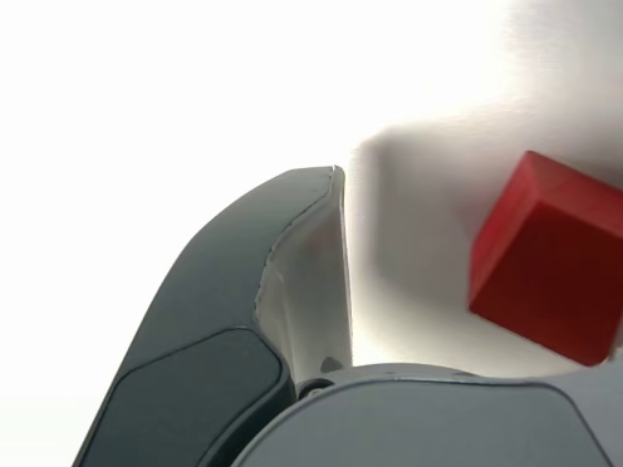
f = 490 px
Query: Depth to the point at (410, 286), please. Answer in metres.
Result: Close to 0.191 m.
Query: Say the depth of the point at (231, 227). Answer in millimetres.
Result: About 97 mm.
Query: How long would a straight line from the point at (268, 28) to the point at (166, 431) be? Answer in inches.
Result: 5.3 in
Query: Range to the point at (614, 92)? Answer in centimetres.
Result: I'd estimate 13.7 cm.
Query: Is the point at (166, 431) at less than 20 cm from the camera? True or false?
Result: True
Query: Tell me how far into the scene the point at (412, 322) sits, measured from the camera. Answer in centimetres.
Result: Around 19.9 cm.
